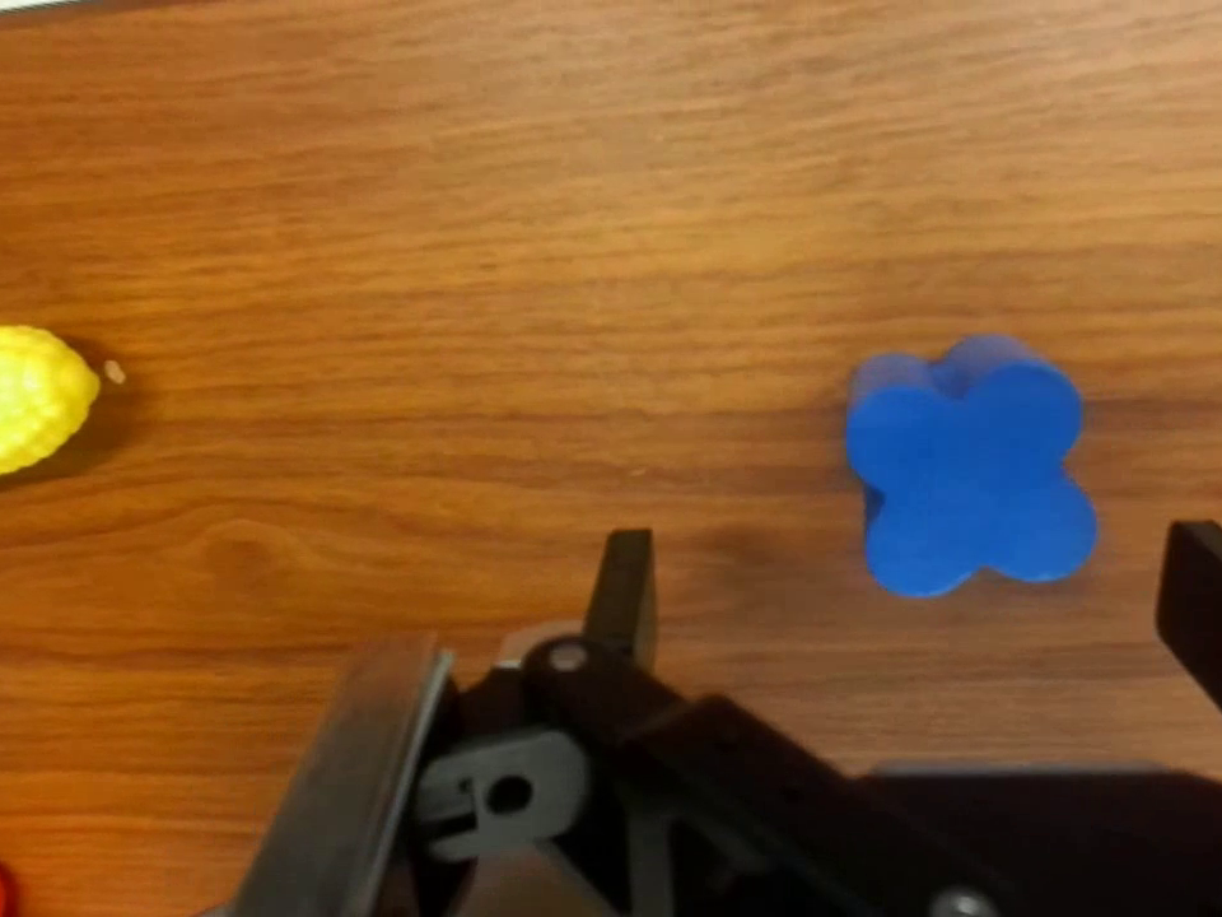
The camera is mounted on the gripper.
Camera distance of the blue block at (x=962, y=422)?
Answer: Looks like 16 centimeters.
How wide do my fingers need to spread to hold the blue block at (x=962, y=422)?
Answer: Probably around 3 centimeters.
